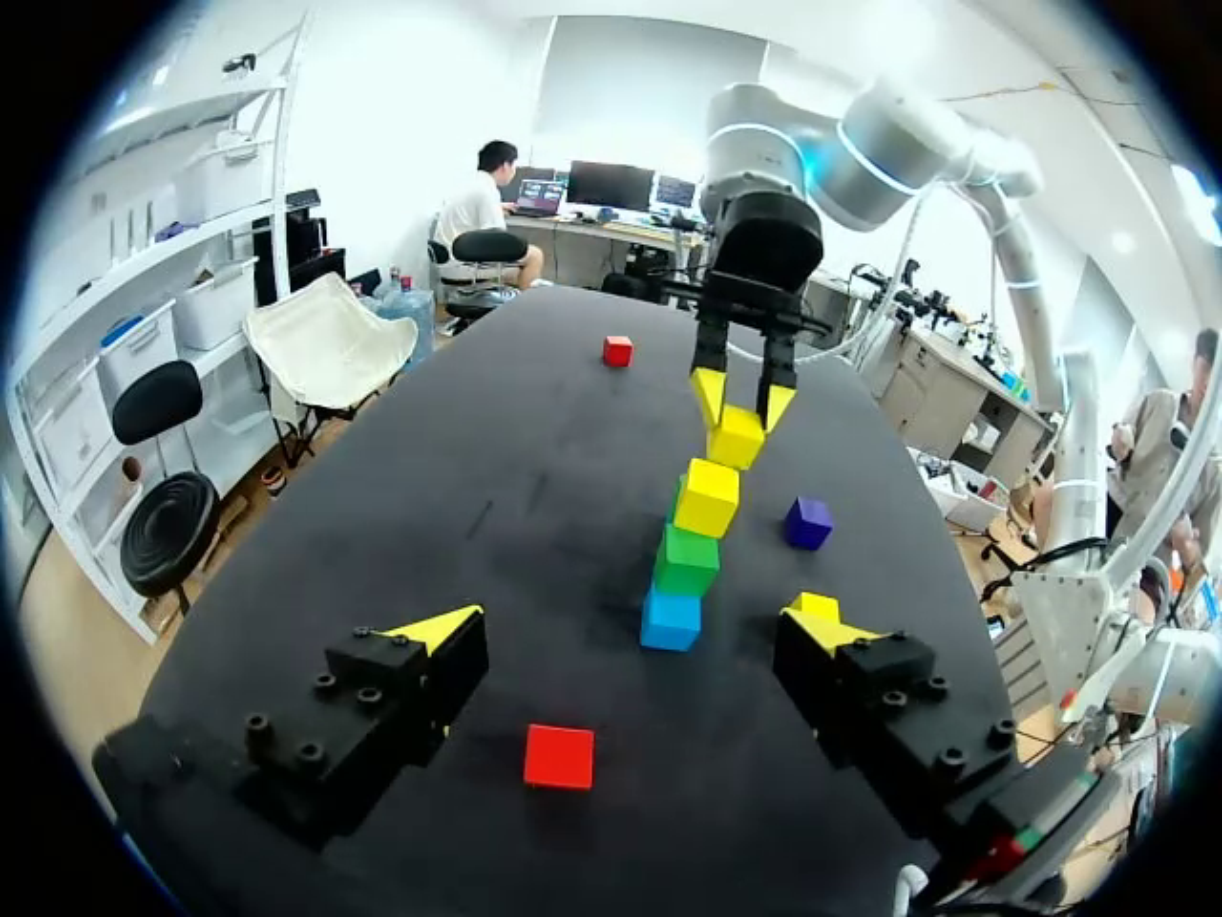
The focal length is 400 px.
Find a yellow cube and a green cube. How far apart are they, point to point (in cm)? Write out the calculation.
Yellow cube: pixel (707, 507), depth ~ 21.9 cm
Green cube: pixel (690, 562), depth ~ 21.5 cm
Offset across the image ~ 3.2 cm
Depth offset = 21.9 - 21.5 = 0.4 cm
Distance = sqrt(offset across the image**2 + depth offset**2) = sqrt(3.2**2 + 0.4**2) = 3.2 cm
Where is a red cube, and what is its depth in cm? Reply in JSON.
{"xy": [558, 753], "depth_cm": 14.9}
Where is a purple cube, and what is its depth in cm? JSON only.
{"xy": [808, 524], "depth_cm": 30.5}
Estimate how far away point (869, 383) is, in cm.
212.4
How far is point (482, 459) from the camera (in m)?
0.337
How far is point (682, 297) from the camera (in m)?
0.274
